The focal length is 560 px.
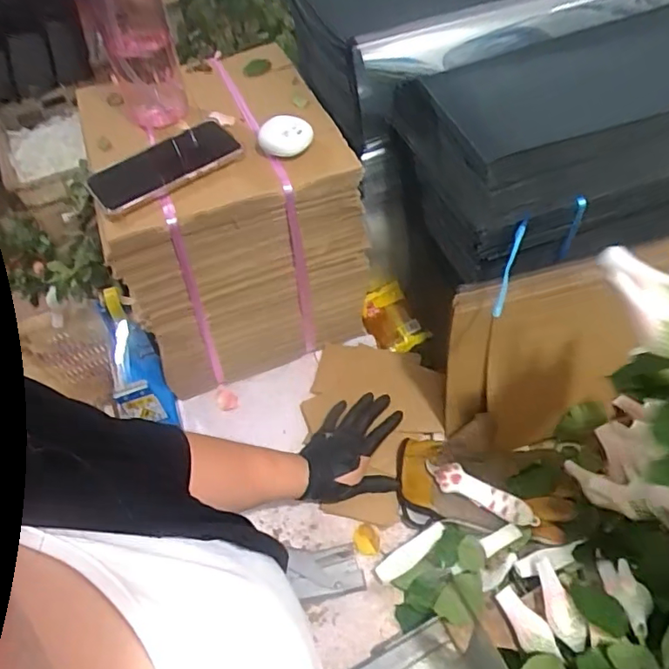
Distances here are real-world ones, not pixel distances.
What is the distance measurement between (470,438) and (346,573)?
0.694 feet

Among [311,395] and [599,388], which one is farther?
[311,395]

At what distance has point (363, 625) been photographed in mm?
587

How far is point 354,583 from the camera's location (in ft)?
1.945

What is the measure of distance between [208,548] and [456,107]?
24.00 inches

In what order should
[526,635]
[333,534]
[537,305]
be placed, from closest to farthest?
1. [526,635]
2. [537,305]
3. [333,534]

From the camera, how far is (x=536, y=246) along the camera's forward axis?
0.588 metres

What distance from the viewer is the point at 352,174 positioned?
61.0 cm

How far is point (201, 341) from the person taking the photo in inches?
27.17

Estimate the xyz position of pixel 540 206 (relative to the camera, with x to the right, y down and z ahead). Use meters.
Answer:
(0.201, -0.125, 0.541)

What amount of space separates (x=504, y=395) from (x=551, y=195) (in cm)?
23.3

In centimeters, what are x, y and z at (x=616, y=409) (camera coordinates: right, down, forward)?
(35.7, 9.5, 70.4)

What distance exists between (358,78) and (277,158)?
0.132 metres

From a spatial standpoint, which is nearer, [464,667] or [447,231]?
[464,667]

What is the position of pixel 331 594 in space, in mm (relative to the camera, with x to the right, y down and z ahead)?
(-3, 281, 601)

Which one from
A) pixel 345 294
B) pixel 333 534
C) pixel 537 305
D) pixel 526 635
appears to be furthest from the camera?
pixel 345 294

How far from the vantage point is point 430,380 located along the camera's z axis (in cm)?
74.5

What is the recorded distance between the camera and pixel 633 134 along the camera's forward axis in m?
0.525

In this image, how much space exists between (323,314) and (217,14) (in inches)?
29.28

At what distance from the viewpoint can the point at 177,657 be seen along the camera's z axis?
0.881 ft

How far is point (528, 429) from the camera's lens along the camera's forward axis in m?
0.680

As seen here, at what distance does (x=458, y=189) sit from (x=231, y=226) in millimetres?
236

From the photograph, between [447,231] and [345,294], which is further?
[345,294]
